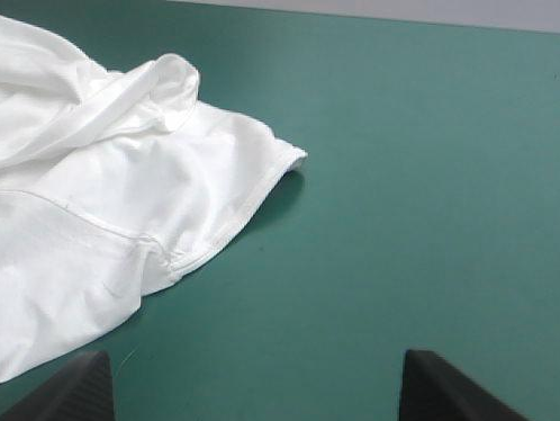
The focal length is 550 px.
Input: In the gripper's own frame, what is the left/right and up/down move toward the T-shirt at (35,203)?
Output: 5.7in to the left, 1.4in down.
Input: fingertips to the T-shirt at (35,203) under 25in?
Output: Yes.
